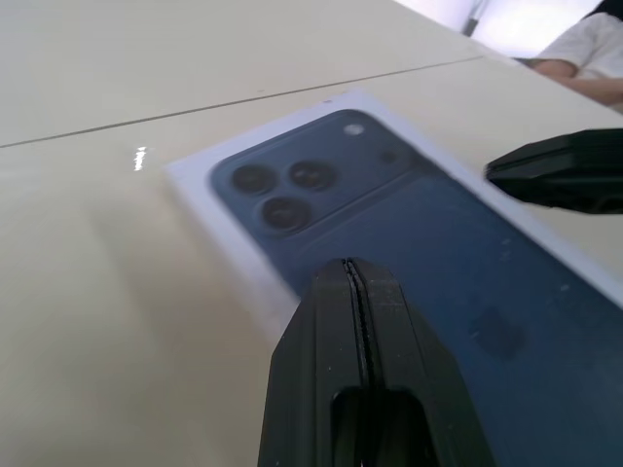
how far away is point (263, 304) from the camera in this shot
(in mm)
It's 117 millimetres away.
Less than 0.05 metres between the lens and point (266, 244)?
no
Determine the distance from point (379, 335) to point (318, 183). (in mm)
roughly 82 millimetres
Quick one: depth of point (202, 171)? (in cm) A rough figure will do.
Roughly 14 centimetres from the viewpoint.
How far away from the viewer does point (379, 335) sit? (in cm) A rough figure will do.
Looks like 7 centimetres.
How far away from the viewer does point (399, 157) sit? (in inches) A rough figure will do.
Maybe 6 inches.
